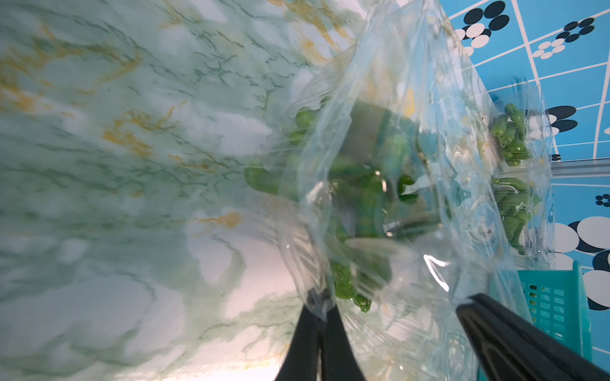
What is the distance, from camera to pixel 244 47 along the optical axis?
0.433 feet

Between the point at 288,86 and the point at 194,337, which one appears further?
the point at 288,86

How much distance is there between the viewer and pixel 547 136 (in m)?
0.50

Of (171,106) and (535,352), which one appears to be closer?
(535,352)

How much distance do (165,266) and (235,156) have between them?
0.204 feet

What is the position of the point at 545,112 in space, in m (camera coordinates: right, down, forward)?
(0.531, -0.142, 0.491)

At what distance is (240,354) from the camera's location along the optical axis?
0.12 meters

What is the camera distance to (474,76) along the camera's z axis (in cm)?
39.7

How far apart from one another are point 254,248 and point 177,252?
4.0 cm

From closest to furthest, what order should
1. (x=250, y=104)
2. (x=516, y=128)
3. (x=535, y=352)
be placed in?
1. (x=535, y=352)
2. (x=250, y=104)
3. (x=516, y=128)

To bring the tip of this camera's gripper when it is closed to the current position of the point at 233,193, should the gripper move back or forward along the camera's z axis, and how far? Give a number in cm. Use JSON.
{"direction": "forward", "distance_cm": 2.8}

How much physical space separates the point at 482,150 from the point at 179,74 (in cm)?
48.0

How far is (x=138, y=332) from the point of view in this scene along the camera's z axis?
9.5 centimetres

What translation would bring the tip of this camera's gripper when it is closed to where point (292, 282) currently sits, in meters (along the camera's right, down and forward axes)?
(-0.015, 0.015, 0.048)

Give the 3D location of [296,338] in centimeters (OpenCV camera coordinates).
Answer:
(-0.6, 4.7, 6.7)

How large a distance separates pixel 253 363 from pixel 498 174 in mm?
538

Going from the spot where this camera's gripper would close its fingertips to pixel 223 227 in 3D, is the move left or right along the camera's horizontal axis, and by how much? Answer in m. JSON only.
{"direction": "left", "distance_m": 0.051}

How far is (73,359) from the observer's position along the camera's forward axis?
84 mm

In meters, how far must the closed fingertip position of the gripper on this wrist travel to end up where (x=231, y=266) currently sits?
0.05

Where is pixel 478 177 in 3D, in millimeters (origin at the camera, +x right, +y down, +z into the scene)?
(287, -2, 375)

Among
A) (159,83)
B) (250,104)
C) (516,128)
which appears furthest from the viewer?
(516,128)

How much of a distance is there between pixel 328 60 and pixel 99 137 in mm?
151

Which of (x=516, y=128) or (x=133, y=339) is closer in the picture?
(x=133, y=339)

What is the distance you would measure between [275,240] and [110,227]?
78 millimetres

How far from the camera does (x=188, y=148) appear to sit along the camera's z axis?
0.364 ft

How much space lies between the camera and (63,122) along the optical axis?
0.279 feet

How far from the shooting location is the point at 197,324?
0.358 feet
